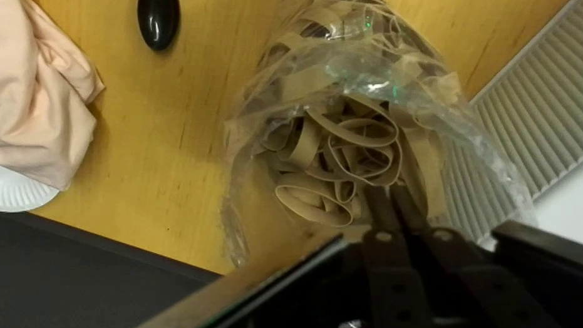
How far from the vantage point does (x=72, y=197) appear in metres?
0.55

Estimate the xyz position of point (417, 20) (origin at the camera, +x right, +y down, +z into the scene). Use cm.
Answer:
(10.4, -11.8, 37.4)

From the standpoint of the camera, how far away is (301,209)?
30.2 centimetres

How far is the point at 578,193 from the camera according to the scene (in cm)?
25.0

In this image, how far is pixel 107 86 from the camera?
46.4 centimetres

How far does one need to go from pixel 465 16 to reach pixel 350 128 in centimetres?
16.7

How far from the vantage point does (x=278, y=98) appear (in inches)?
7.52

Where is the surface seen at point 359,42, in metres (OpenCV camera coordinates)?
(0.035, -0.062, 0.235)

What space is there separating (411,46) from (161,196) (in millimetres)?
355

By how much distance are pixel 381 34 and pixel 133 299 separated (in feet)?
1.55

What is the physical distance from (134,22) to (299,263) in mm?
377

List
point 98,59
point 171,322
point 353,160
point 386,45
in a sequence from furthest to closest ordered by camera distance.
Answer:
1. point 98,59
2. point 353,160
3. point 386,45
4. point 171,322

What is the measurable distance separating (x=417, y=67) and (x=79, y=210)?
1.534 feet

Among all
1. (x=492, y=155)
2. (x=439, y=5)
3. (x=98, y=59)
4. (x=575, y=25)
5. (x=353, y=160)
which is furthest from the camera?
(x=98, y=59)

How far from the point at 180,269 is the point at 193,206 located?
0.345ft

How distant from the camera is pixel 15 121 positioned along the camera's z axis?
1.334ft

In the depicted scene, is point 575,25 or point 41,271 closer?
point 575,25

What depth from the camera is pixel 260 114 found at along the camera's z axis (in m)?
0.19

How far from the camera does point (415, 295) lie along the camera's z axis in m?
0.09

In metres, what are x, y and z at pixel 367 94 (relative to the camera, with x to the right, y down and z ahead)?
(0.027, -0.025, 0.163)

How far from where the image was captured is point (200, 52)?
427mm

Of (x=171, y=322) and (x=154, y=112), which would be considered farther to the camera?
(x=154, y=112)

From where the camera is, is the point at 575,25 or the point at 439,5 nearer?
the point at 575,25
